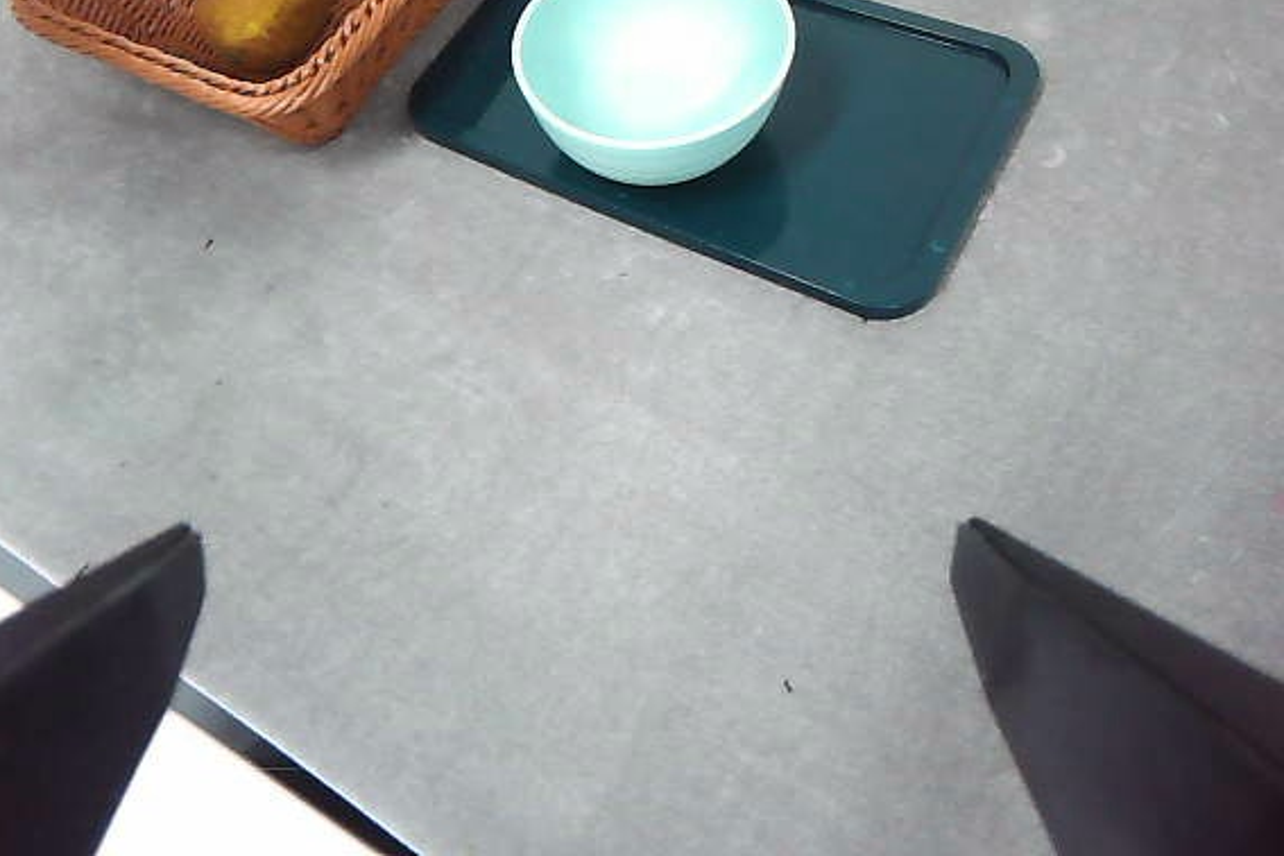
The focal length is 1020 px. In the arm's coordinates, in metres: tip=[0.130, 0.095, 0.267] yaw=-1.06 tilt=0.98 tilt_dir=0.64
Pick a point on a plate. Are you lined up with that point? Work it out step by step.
Plate: pixel (920, 132)
Spot straight below the gripper: (716, 840)
Gap right in the image ≈ 0.112 m
Gap up in the image ≈ 0.281 m
Image right, in the arm's axes = (cos(yaw), sin(yaw)) = (cos(-1.06), sin(-1.06)) = (0.489, -0.872)
Image up, in the arm's axes = (-sin(yaw), cos(yaw)) = (0.872, 0.489)
Move = gap right * image right + gap up * image up = 0.112 * (0.489, -0.872) + 0.281 * (0.872, 0.489) = (0.300, 0.040) m
Target = tip + move = (0.130, 0.095) + (0.300, 0.040) = (0.430, 0.135) m
Length of the move = sqrt(0.300^2 + 0.040^2) = 0.303 m
Lined up (within 0.02 m)? 0.303 >= 0.02, so no
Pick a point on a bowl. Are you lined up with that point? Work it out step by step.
Bowl: pixel (657, 62)
Spot straight below the gripper: (716, 840)
Gap right in the image ≈ -0.003 m
Gap up in the image ≈ 0.325 m
Image right, in the arm's axes = (cos(yaw), sin(yaw)) = (cos(-1.06), sin(-1.06)) = (0.489, -0.872)
Image up, in the arm's axes = (-sin(yaw), cos(yaw)) = (0.872, 0.489)
Move = gap right * image right + gap up * image up = -0.003 * (0.489, -0.872) + 0.325 * (0.872, 0.489) = (0.282, 0.162) m
Target = tip + move = (0.130, 0.095) + (0.282, 0.162) = (0.412, 0.257) m
Length of the move = sqrt(0.282^2 + 0.162^2) = 0.325 m
Lined up (within 0.02 m)? 0.325 >= 0.02, so no
